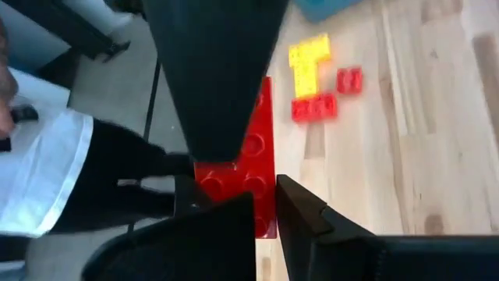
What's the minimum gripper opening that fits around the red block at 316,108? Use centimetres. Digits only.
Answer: 3.4
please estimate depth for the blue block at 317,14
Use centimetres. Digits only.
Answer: 40.7
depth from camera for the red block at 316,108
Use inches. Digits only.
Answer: 14.3
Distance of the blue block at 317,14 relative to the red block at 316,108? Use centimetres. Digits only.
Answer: 16.5
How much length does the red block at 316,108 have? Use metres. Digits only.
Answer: 0.064
